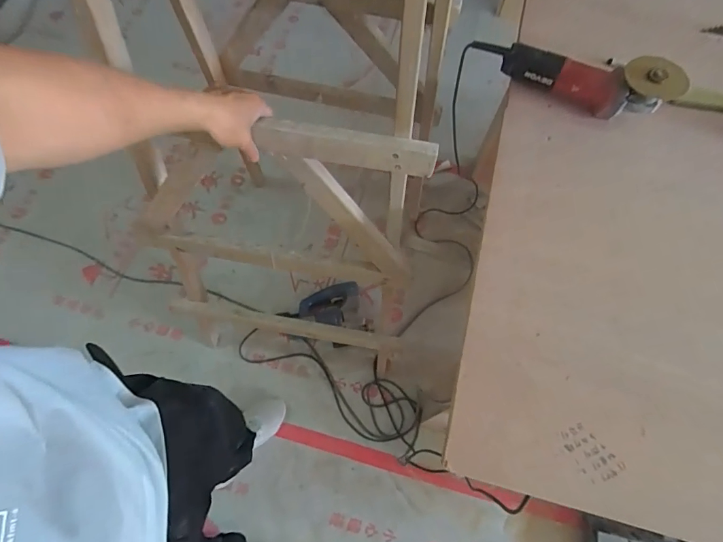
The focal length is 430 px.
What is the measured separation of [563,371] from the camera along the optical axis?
57.8cm

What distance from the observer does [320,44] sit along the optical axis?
6.511ft

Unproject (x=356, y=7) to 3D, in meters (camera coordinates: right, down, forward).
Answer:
(-0.008, -0.459, 0.746)

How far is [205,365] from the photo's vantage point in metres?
1.287

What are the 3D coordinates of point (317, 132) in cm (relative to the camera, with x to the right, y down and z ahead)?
(-6.1, -19.3, 59.5)

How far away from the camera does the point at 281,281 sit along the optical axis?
142.7cm

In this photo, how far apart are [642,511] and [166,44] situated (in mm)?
2297

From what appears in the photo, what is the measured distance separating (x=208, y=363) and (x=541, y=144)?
1073 millimetres

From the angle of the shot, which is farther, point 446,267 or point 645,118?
point 446,267

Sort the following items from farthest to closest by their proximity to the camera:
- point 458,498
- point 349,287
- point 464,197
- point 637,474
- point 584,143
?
point 464,197 → point 349,287 → point 458,498 → point 584,143 → point 637,474

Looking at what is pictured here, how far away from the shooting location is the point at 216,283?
1.419 m

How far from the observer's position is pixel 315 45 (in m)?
2.002

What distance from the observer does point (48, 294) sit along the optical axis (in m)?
1.347

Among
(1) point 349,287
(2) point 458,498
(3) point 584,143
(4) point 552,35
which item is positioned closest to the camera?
(3) point 584,143

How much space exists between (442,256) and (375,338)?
514mm

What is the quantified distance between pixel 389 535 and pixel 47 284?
4.216ft

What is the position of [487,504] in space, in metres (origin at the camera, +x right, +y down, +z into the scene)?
(0.333, 0.616, 1.130)

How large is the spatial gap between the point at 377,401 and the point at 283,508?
384 mm

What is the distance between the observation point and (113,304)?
1355mm

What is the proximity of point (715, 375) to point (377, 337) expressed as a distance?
0.672m

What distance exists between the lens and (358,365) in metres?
1.325

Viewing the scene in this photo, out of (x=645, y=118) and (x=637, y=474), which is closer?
(x=637, y=474)

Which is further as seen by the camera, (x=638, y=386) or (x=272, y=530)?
(x=272, y=530)
